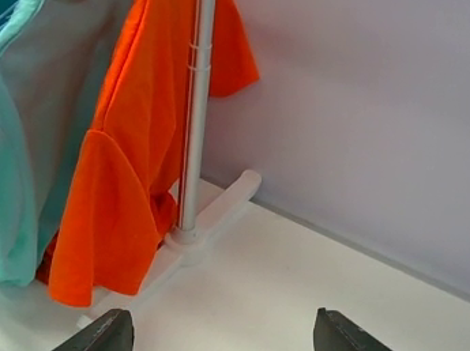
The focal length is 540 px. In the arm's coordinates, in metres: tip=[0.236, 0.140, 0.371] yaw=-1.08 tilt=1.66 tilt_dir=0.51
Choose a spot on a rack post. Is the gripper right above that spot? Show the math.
Rack post: at (196, 85)
Going straight down, the gripper lands: below the picture
Error right in the picture ≈ -0.011 m
Error up in the picture ≈ 0.402 m
Picture right, in the arm's axes = (cos(yaw), sin(yaw)) = (cos(-1.08), sin(-1.08)) = (0.471, -0.882)
Picture up, in the arm's axes = (-sin(yaw), cos(yaw)) = (0.882, 0.471)
Move = error right · picture right + error up · picture up = -0.011 · (0.471, -0.882) + 0.402 · (0.882, 0.471) = (0.349, 0.199) m
New position = tip + move = (0.236, 0.140) + (0.349, 0.199) = (0.585, 0.339) m
Distance to move = √(0.349² + 0.199²) = 0.402 m
Lined up (within 0.02 m)? 0.402 ≥ 0.02, so no
